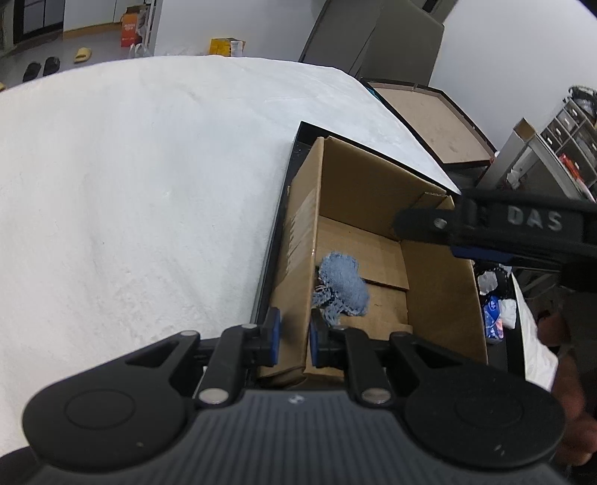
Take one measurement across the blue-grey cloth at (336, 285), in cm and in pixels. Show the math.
Physical span: about 5.7 cm
Edge pixels: (326, 256), (346, 314)
Span in pixels = sqrt((346 - 326)^2 + (314 - 256)^2) = 61 px
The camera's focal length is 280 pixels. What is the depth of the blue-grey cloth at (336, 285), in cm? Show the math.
Distance from the camera = focal length * physical span / span in pixels = 280 * 5.7 / 61 = 26.2 cm
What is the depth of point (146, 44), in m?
1.111
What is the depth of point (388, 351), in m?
0.090
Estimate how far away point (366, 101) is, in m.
0.584
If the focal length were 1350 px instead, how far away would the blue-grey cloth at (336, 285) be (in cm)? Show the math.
Distance from the camera = focal length * physical span / span in pixels = 1350 * 5.7 / 61 = 126.1 cm
